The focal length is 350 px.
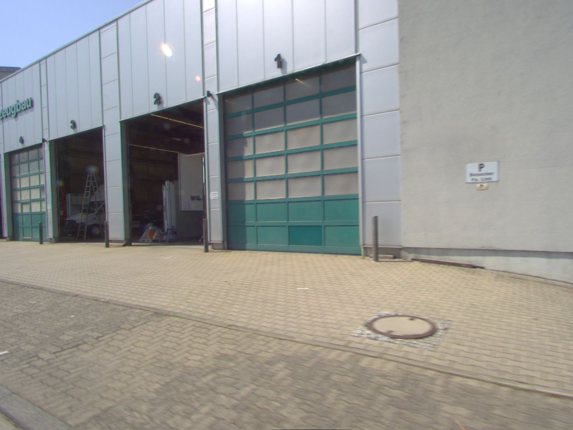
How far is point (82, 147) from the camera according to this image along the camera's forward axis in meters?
30.2

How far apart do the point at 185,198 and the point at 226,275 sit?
879cm

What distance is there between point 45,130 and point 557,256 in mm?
21107

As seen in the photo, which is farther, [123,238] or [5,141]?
[5,141]

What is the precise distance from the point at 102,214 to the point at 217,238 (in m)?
13.1

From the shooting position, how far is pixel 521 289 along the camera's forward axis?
5525 millimetres

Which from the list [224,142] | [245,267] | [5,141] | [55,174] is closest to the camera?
[245,267]

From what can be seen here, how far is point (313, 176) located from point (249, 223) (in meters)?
2.62

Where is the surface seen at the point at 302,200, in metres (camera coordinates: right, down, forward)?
(0.46, -0.38, 9.76)

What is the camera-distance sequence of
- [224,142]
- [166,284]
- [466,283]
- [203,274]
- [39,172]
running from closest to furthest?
[466,283]
[166,284]
[203,274]
[224,142]
[39,172]

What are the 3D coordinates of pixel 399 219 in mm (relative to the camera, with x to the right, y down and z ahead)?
(2601, 98, 7938)

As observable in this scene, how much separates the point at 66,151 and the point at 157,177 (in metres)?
8.33

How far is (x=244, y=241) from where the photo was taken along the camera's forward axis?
1101 cm

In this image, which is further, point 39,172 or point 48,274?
point 39,172

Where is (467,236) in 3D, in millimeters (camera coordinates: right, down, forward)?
(3791, 430, 7128)

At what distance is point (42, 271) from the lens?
9.11 m

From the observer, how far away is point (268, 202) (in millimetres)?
10436

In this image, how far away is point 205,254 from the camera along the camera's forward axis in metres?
10.5

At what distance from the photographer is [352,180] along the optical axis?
29.0 feet

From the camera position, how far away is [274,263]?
8477 mm

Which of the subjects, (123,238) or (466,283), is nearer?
(466,283)

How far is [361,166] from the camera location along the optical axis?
8428mm

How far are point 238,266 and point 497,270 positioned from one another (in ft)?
18.4
